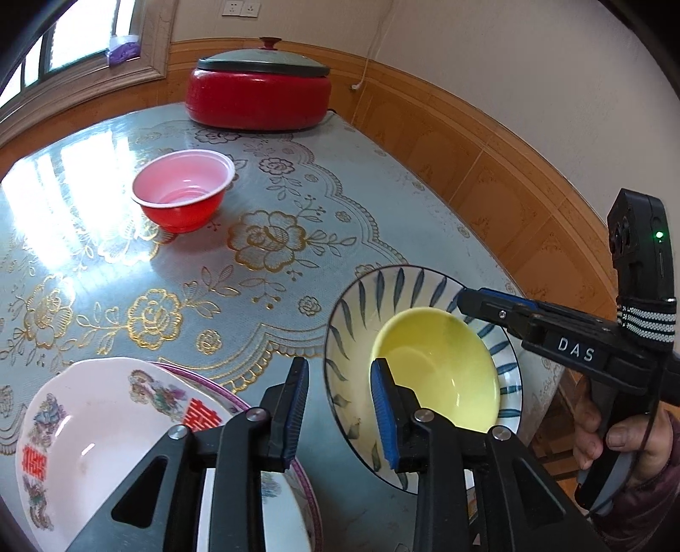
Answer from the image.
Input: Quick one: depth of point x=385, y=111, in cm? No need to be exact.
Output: 120 centimetres
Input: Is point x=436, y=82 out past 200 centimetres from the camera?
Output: no
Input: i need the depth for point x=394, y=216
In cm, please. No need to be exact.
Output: 36 centimetres
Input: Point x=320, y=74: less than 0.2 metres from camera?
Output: no
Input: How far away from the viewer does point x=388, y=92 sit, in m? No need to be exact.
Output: 1.11 metres
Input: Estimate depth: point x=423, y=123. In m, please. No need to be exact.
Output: 1.05 metres
